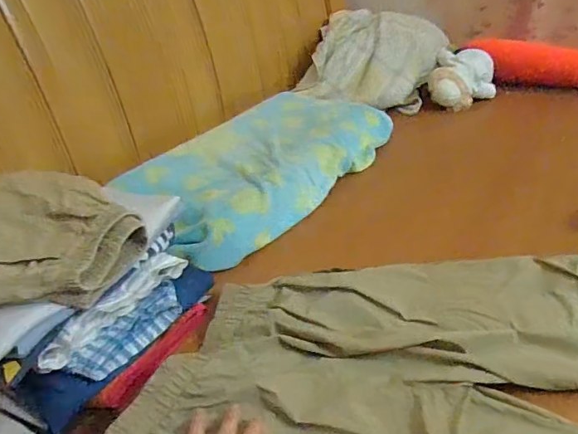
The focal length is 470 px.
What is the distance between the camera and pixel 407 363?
19.83 inches

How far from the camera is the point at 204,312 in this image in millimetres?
632

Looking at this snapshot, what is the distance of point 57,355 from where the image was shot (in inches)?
20.06

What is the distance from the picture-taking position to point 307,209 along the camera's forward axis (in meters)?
0.844

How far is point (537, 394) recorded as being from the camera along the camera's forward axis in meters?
0.467

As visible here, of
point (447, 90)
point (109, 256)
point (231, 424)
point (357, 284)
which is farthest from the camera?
point (447, 90)

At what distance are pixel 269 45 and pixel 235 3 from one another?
0.152 m

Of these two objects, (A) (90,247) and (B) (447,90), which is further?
(B) (447,90)

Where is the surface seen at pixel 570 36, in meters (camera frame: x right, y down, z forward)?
(0.801, -0.513, 1.292)

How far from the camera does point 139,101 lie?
948 mm

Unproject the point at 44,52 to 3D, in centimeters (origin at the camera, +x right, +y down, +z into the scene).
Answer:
(-39.5, -26.7, 79.8)

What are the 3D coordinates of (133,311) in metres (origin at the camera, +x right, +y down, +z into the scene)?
(-0.182, 0.111, 0.570)

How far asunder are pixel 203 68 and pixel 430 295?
74.3 cm

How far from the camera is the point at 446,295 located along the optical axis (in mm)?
602

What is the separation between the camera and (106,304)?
0.546m

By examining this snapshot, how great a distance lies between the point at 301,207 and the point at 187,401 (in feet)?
1.382

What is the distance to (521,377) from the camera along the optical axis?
0.480 metres

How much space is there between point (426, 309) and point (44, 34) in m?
0.733

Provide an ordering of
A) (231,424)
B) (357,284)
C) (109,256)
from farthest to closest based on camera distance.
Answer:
(357,284), (109,256), (231,424)

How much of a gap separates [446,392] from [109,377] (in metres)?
0.360

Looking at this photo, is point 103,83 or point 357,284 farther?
point 103,83

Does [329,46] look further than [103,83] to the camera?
Yes

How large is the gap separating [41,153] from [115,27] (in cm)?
27.5
